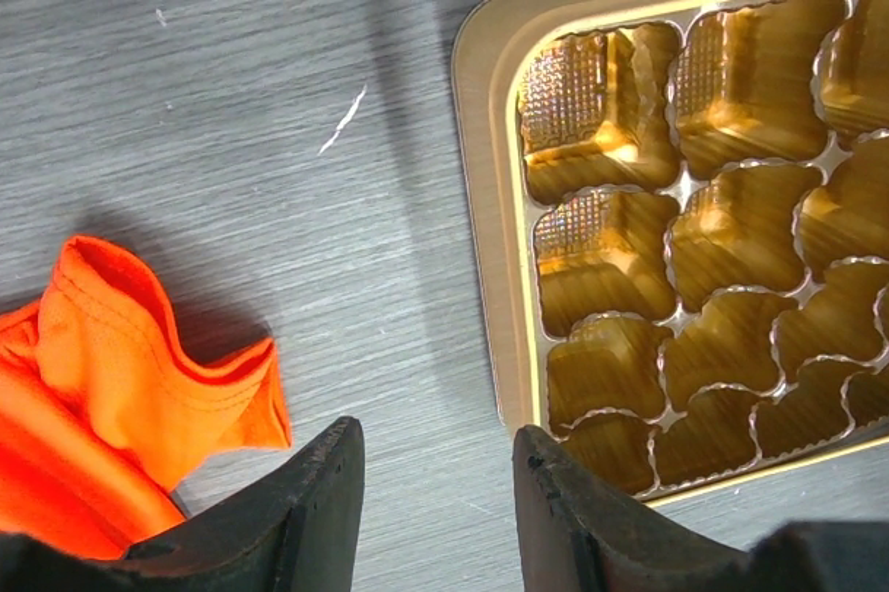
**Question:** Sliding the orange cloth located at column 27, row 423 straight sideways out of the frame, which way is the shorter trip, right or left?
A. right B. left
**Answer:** B. left

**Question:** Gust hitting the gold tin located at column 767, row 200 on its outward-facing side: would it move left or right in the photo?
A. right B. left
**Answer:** B. left

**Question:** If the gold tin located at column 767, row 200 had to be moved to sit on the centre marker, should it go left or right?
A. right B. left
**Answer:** B. left

